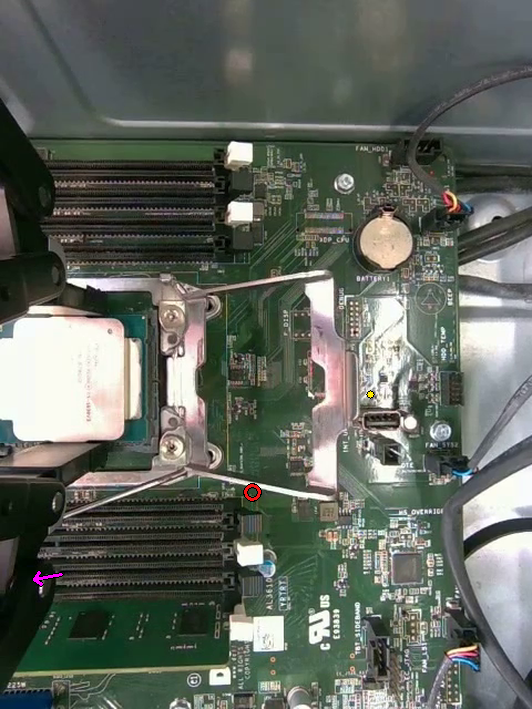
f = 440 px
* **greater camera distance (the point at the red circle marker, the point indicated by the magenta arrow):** point at the red circle marker
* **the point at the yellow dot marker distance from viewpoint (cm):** 16.6
